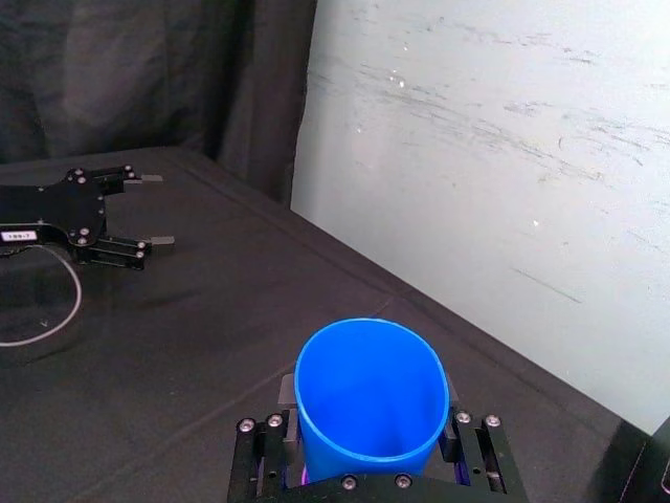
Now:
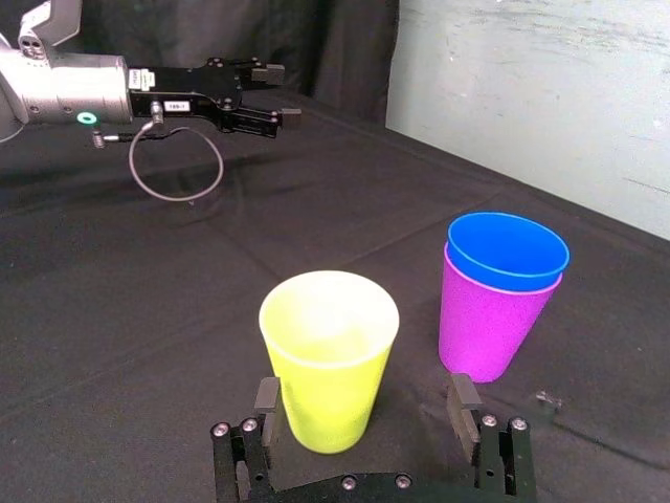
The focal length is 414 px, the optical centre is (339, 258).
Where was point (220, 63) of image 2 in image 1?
[82, 177]
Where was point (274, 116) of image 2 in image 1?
[141, 249]
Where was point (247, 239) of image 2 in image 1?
[105, 381]
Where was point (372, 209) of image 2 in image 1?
[255, 329]
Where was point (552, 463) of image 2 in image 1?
out of view
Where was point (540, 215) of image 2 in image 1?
[425, 335]
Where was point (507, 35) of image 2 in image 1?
[409, 118]
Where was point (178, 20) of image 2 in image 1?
[59, 74]
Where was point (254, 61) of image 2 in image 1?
[127, 171]
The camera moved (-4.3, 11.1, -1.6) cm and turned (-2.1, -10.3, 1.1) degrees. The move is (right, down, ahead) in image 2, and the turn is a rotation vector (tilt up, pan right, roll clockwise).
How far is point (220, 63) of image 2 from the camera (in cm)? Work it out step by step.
Match in image 1: (82, 177)
Lens distortion: small
With the camera's turn undone = (82, 177) rotated by (2.1, 10.3, -1.1) degrees = (173, 173)
Shift in y = 173 − 63 = 110 px
Pixels from centre = 173 − 258 = -85 px
Depth = (focal length × move down − pixels from centre × move ahead) / shift = (414 × 11.1 − (-85) × (-1.6)) / 110 = (4595.4 − 136) / 110 = 4459.4 / 110 = 40.5 cm
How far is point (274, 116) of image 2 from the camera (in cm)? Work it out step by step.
Match in image 1: (141, 249)
Lens distortion: small
With the camera's turn undone = (141, 249) rotated by (2.1, 10.3, -1.1) degrees = (226, 238)
Shift in y = 238 − 116 = 122 px
Pixels from centre = 238 − 258 = -20 px
Depth = (focal length × move down − pixels from centre × move ahead) / shift = (414 × 11.1 − (-20) × (-1.6)) / 122 = (4595.4 − 32) / 122 = 4563.4 / 122 = 37.4 cm
